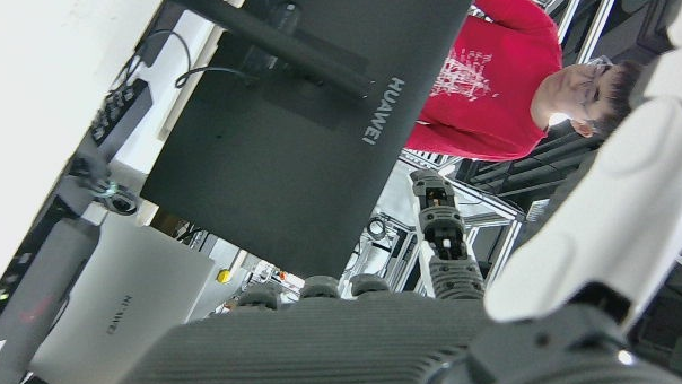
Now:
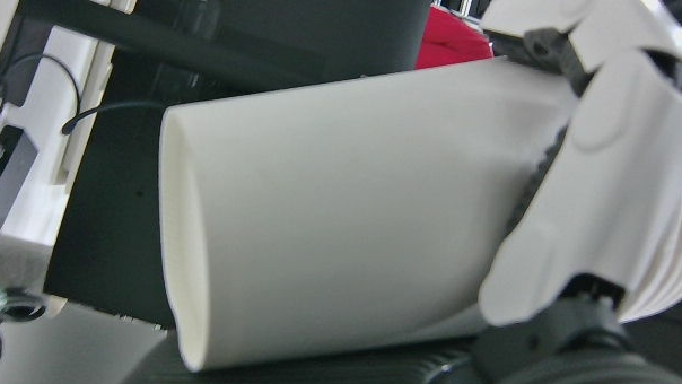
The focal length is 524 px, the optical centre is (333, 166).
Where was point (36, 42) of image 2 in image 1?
[170, 22]
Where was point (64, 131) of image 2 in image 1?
[178, 84]
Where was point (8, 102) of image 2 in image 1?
[143, 61]
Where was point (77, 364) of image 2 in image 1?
[146, 272]
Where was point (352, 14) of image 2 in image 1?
[396, 33]
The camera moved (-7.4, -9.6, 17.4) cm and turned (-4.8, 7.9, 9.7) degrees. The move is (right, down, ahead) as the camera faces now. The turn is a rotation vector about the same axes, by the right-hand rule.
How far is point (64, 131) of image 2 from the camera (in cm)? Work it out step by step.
Match in image 1: (178, 84)
Lens distortion: small
Corrected for the turn = (178, 84) rotated by (4.8, -7.9, -9.7) degrees = (76, 68)
Shift in y = 68 - 131 = -63 px
Pixels from centre = 68 - 166 = -98 px
Depth = (focal length * move down - pixels from centre * move ahead) / shift = (524 * (-9.6) - (-98) * 17.4) / (-63) = (-5030.4 - (-1705.2)) / (-63) = -3325.2 / (-63) = 52.8 cm
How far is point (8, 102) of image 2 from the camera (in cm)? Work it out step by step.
Match in image 1: (143, 61)
Lens distortion: small
Corrected for the turn = (143, 61) rotated by (4.8, -7.9, -9.7) degrees = (31, 49)
Shift in y = 49 - 102 = -53 px
Pixels from centre = 49 - 166 = -117 px
Depth = (focal length * move down - pixels from centre * move ahead) / shift = (524 * (-9.6) - (-117) * 17.4) / (-53) = (-5030.4 - (-2035.8)) / (-53) = -2994.6 / (-53) = 56.5 cm
